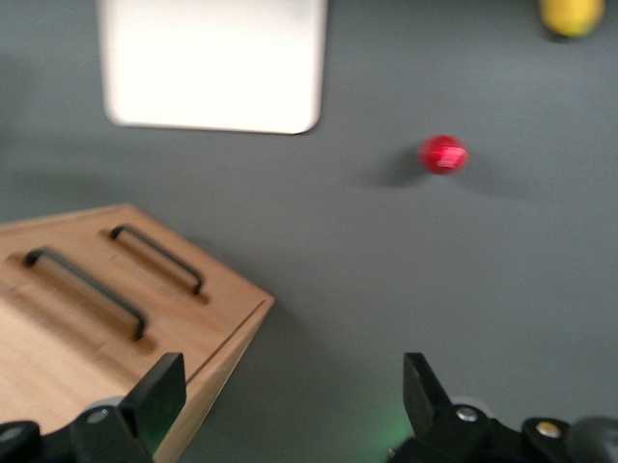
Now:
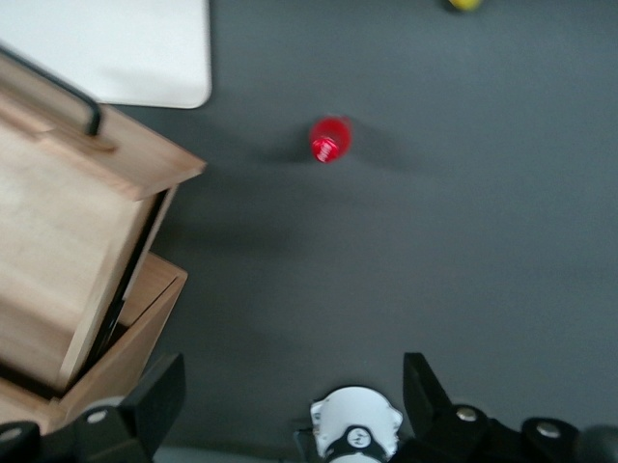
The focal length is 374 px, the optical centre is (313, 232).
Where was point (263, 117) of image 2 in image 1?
[365, 141]
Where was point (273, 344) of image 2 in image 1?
[356, 379]
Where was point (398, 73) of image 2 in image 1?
[502, 99]
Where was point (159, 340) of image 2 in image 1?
[238, 368]
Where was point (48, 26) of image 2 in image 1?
[180, 64]
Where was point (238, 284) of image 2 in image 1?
[325, 310]
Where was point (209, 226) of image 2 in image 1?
[302, 248]
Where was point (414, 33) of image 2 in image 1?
[519, 61]
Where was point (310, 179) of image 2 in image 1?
[408, 203]
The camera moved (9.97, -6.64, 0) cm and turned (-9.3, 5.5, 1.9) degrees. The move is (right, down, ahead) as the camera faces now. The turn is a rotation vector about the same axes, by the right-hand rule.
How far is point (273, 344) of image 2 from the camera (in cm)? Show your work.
Match in image 1: (356, 379)
Lens distortion: small
With the camera's turn undone = (356, 379) rotated by (9.3, -5.5, -1.9) degrees = (322, 311)
Parallax in x = 322 - 273 = 49 px
Pixels from centre = 322 - 313 = 9 px
Depth = (focal length · move right - pixels from centre · move ahead) / parallax = (374 · 9.97 - 9 · 0) / 49 = (3728.78 - 0) / 49 = 3728.78 / 49 = 76.1 cm
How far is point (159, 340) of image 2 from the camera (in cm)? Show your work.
Match in image 1: (238, 368)
Lens distortion: small
With the camera's turn undone = (238, 368) rotated by (9.3, -5.5, -1.9) degrees = (208, 308)
Parallax in x = 208 - 159 = 49 px
Pixels from centre = 208 - 313 = -105 px
Depth = (focal length · move right - pixels from centre · move ahead) / parallax = (374 · 9.97 - (-105) · 0) / 49 = (3728.78 - 0) / 49 = 3728.78 / 49 = 76.1 cm
